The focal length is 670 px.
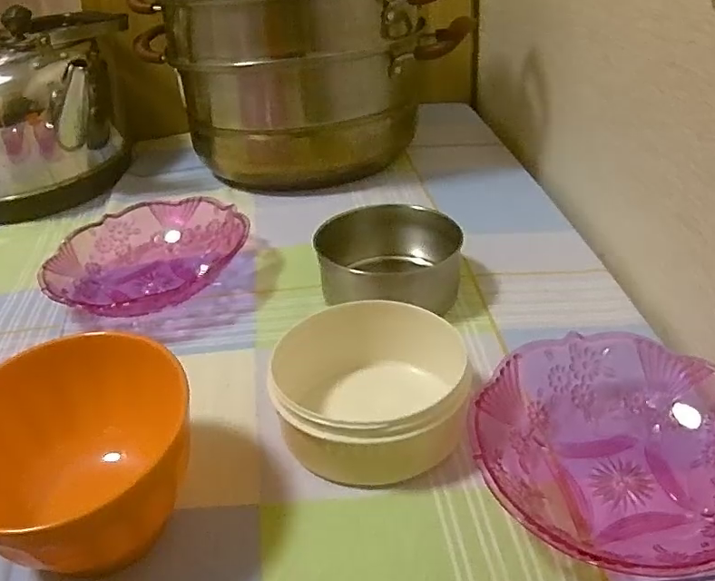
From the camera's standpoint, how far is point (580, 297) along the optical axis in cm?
51.7

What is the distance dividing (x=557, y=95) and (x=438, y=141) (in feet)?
0.61

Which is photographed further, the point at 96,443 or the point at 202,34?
the point at 202,34

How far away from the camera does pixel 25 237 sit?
0.69m

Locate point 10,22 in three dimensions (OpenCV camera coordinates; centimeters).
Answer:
(-39.2, -33.2, 67.4)

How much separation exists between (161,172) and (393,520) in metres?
0.58

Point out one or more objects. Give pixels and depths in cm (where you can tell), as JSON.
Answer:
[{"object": "orange bowl", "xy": [62, 442], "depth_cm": 37.6}, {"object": "checked tablecloth", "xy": [355, 560], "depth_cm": 32.3}, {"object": "cream bowl", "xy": [368, 406]}, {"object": "kettle", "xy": [42, 115], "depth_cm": 68.3}, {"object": "steel bowl", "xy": [388, 258]}, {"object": "steel steamer pot", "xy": [300, 52], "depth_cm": 61.5}]

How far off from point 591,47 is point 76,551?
1.830 ft

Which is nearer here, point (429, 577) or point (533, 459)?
point (429, 577)

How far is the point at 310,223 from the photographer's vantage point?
0.65m

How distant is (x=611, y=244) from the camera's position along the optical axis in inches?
22.34

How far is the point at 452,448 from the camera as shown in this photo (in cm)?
37.7

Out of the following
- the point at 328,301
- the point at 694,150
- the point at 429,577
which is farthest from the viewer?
the point at 328,301

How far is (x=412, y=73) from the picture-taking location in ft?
2.23

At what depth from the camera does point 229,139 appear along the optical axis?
26.79 inches

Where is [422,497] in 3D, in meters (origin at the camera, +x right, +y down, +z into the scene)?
(0.036, 0.112, 0.358)

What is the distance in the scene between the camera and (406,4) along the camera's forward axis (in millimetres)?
621

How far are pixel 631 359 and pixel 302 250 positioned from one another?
1.010ft
